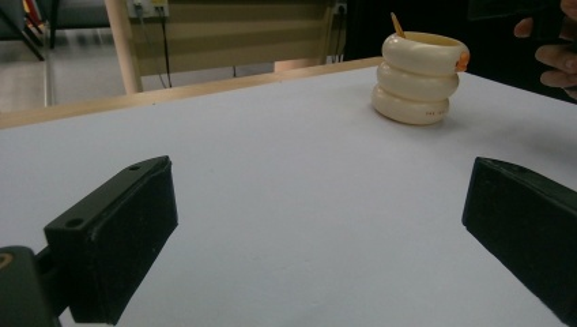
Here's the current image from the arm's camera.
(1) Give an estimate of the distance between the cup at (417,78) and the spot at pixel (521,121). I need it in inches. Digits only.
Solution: 7.9
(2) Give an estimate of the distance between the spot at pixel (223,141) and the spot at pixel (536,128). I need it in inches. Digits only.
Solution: 16.8
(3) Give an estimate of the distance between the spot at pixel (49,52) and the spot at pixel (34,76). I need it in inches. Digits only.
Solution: 28.3
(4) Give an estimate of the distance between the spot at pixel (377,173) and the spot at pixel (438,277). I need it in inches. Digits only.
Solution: 4.6
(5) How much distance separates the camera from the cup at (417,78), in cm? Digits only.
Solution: 35.4
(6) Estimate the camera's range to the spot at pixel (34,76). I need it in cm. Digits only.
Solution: 229.0
